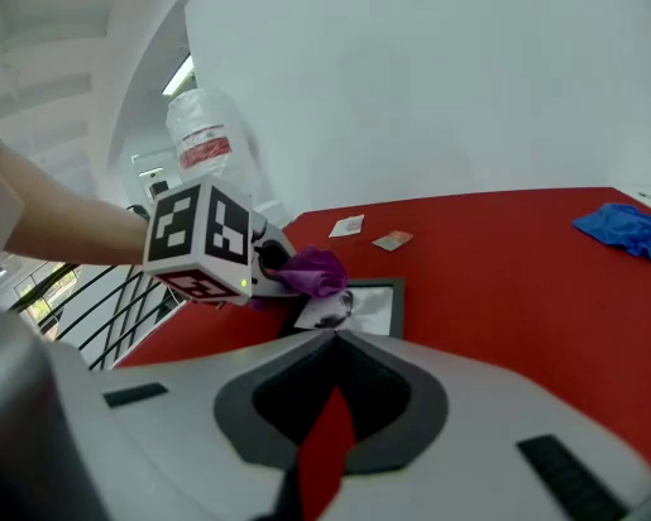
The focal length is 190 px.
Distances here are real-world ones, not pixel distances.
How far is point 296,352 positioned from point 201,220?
0.096 metres

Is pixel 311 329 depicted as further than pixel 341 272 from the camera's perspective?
No

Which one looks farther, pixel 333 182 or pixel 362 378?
pixel 333 182

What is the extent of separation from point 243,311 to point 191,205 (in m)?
0.250

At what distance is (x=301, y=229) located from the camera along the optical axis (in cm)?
61.4

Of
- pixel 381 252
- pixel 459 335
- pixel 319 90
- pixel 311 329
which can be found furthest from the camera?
pixel 319 90

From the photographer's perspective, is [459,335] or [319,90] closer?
[459,335]

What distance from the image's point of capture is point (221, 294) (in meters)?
0.148

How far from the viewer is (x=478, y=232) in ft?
1.024

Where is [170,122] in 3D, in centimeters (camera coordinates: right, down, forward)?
(-54.5, -45.6, 45.0)

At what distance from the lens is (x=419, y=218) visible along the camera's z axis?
0.439 meters

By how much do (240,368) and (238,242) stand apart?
10.4 cm

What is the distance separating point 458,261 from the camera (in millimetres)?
269

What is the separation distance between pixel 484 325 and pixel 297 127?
2.467ft

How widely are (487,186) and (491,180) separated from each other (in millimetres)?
23

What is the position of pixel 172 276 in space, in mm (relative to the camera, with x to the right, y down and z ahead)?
(-108, 14, 117)

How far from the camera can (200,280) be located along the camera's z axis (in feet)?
0.404

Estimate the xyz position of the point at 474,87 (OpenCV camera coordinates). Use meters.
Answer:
(0.413, -0.462, 0.312)

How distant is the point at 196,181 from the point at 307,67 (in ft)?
2.224

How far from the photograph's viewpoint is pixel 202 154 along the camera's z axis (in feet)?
1.640

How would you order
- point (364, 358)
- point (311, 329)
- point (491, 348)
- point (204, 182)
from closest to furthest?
point (364, 358)
point (204, 182)
point (491, 348)
point (311, 329)

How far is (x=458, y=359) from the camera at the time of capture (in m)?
0.069

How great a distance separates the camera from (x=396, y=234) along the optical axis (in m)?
0.404
